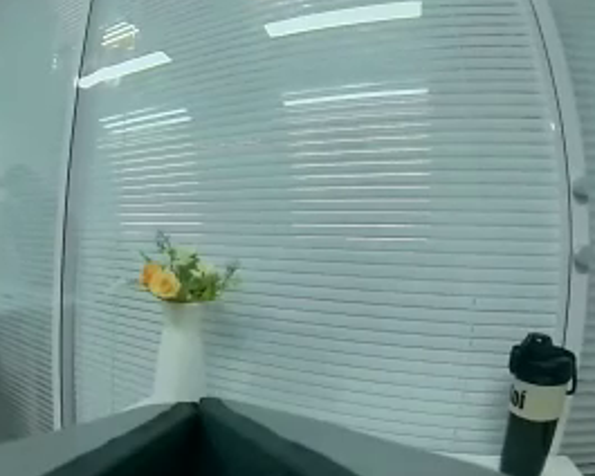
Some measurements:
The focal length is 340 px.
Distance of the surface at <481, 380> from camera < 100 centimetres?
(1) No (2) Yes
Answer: 2
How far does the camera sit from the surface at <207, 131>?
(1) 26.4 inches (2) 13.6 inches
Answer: 1
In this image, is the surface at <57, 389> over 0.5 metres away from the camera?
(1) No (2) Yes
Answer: 2
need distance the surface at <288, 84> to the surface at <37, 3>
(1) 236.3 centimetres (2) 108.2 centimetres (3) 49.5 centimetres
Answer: 2
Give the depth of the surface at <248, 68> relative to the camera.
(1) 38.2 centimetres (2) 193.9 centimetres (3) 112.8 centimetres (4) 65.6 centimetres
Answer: 4
